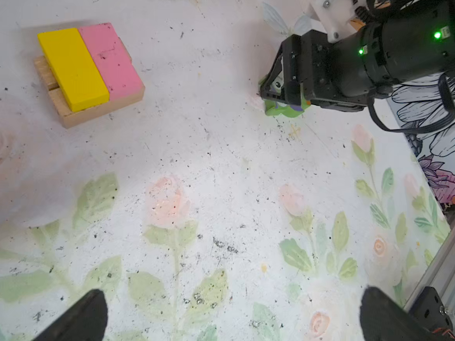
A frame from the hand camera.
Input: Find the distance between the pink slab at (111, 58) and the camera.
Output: Its depth is about 228 millimeters.
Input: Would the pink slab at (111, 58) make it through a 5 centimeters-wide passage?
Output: yes
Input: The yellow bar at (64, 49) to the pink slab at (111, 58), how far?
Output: Around 34 millimeters, point to point.
